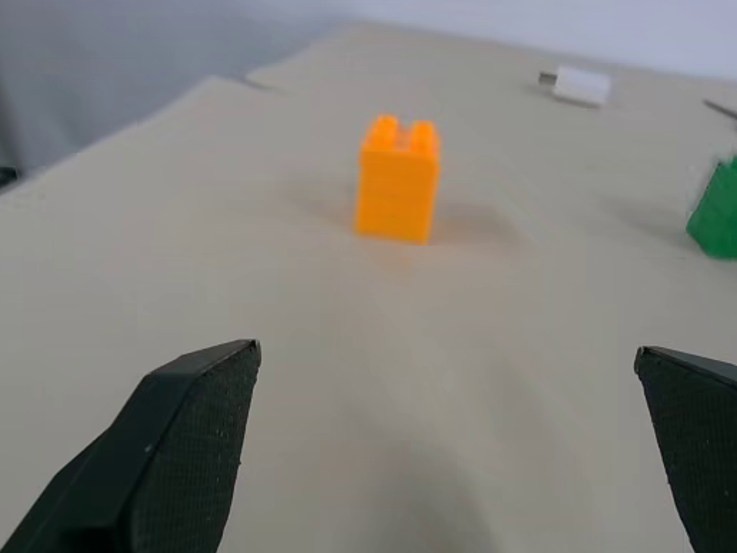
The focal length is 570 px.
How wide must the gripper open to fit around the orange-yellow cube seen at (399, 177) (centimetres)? 3.0 centimetres
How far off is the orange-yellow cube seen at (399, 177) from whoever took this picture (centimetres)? 22.1 centimetres
